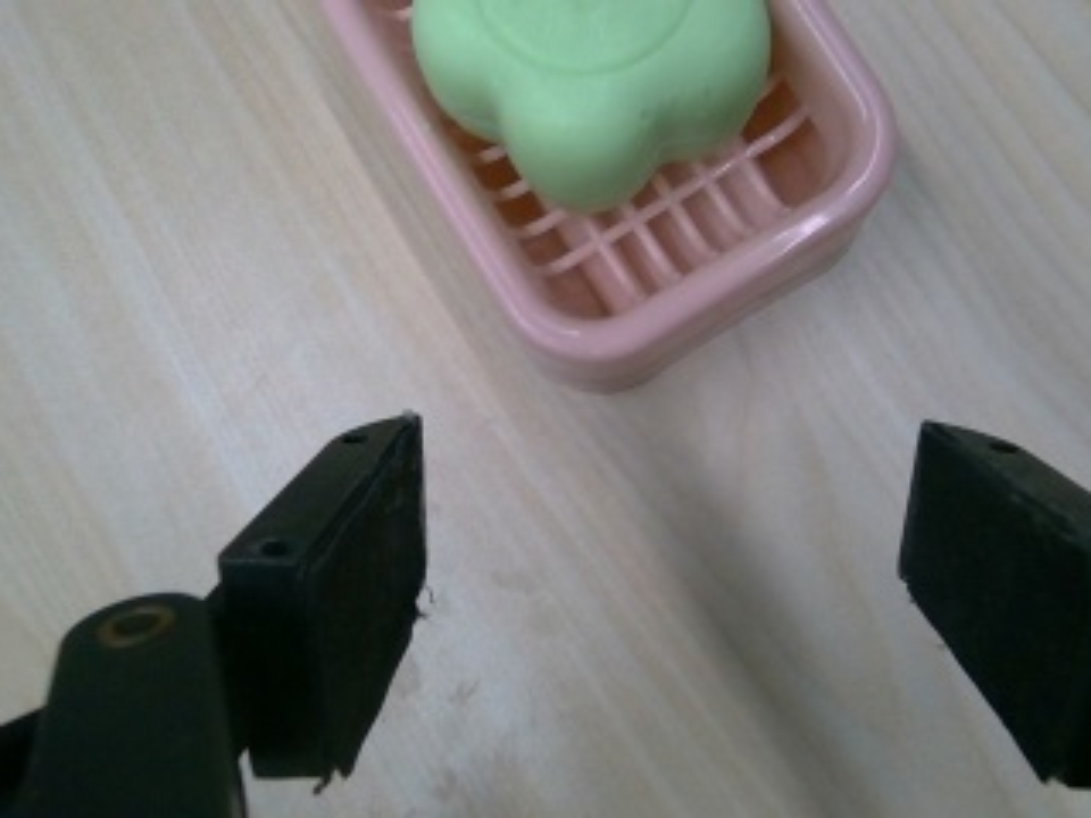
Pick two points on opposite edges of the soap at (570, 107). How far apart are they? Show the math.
Actual span ≈ 5.7 cm
Opposite edges: (441, 107), (755, 107)
Apparent span = 755 − 441 = 314 px
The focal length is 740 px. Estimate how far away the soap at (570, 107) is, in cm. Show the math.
Depth = focal length × actual span ÷ apparent span = 740 × 5.7 ÷ 314 = 13.4 cm
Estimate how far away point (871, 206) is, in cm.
13.8
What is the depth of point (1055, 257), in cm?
16.6
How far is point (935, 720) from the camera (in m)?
0.16
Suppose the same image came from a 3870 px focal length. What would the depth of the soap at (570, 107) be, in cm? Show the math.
Depth = focal length × actual span ÷ apparent span = 3870 × 5.7 ÷ 314 = 70.3 cm
